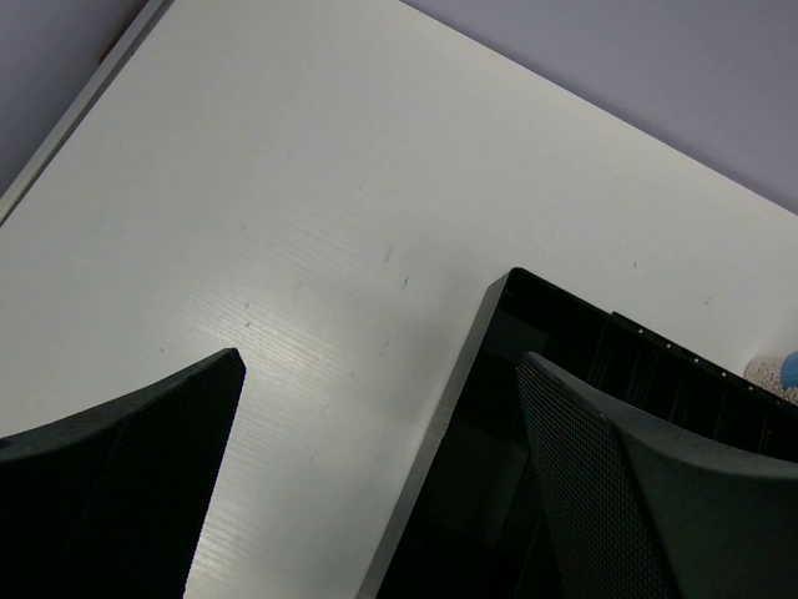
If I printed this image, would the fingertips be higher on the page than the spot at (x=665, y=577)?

Yes

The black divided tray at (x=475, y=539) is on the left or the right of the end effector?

Right

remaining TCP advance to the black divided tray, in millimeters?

About 16 mm

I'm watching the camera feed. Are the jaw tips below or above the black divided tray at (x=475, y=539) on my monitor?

Above

